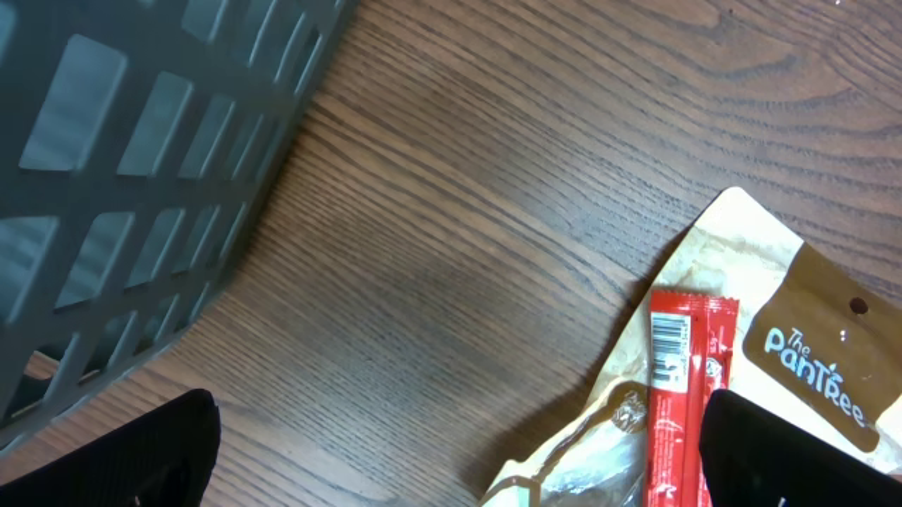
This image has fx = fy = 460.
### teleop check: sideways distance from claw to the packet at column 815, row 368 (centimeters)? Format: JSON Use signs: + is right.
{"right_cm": 15.7}

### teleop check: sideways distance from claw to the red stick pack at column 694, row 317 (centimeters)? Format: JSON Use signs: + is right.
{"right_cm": 10.3}

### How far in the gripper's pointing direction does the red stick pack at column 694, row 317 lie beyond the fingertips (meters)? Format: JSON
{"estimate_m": 0.091}

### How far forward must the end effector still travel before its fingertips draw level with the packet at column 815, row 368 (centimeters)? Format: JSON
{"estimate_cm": 8.4}

